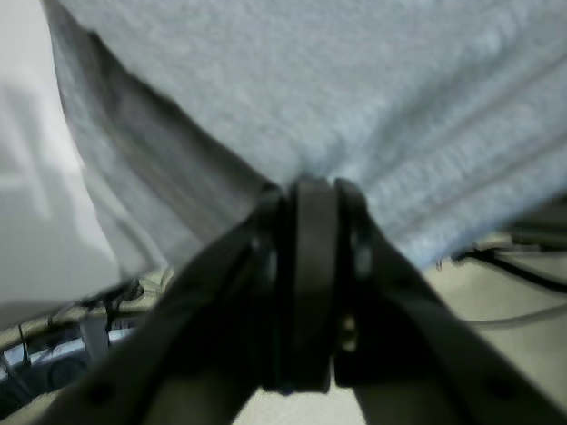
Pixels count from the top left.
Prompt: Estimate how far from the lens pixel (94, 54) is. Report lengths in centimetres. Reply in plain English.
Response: The distance between the camera and pixel (94, 54) comes out to 26.8 centimetres.

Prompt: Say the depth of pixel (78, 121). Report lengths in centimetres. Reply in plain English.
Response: The estimated depth of pixel (78, 121) from the camera is 27.2 centimetres.

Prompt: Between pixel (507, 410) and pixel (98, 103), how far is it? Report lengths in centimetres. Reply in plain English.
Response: Pixel (98, 103) and pixel (507, 410) sit about 26.2 centimetres from each other.

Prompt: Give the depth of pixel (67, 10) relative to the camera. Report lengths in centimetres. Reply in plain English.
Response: The z-distance from the camera to pixel (67, 10) is 26.3 centimetres.

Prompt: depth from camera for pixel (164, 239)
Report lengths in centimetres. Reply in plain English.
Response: Along the camera's viewing axis, pixel (164, 239) is 28.8 centimetres out.

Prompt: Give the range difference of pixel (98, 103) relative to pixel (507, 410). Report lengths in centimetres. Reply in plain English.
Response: The camera's distance to pixel (98, 103) is greater than its distance to pixel (507, 410) by 21.4 centimetres.

